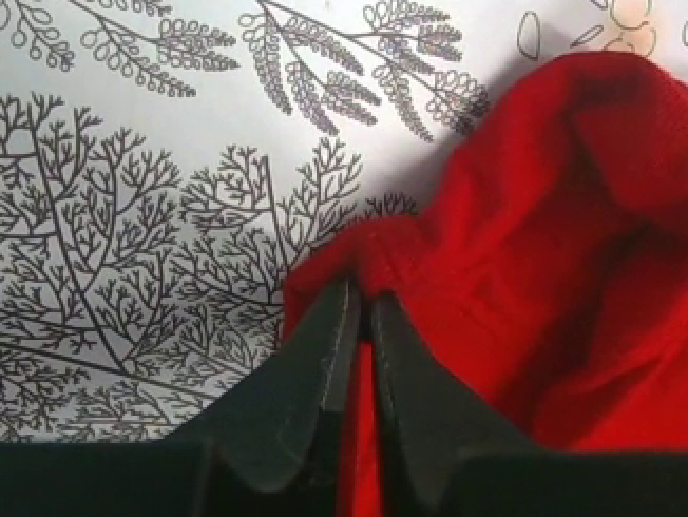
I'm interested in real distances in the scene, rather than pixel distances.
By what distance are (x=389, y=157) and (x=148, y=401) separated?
0.197ft

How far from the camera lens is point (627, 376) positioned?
0.154m

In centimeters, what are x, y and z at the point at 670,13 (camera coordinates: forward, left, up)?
(15.4, -6.3, 4.7)

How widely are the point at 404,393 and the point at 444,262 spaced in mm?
54

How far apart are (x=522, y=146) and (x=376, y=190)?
0.026 metres

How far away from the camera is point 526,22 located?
5.61 inches

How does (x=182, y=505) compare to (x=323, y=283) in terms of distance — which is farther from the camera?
(x=323, y=283)

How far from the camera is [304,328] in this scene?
0.121m

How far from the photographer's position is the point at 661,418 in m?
0.198

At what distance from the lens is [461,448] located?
3.09 inches

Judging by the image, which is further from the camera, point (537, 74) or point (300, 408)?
point (537, 74)

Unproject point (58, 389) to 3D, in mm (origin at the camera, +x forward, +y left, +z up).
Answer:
(139, 47, -21)

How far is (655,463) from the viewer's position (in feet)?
0.109

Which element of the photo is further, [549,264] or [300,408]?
[549,264]

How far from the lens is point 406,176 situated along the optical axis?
14.7cm

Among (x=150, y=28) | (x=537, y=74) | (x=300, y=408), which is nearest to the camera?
(x=300, y=408)

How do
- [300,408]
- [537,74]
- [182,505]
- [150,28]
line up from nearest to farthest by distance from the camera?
[182,505]
[300,408]
[150,28]
[537,74]

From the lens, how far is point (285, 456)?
76mm

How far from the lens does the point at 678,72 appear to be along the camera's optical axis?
0.532 ft

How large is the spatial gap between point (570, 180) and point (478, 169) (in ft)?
0.064

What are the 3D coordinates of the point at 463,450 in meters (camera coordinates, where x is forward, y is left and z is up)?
(0.079, -0.011, -0.018)

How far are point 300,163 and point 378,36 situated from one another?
0.080 ft

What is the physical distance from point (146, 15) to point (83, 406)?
0.218ft
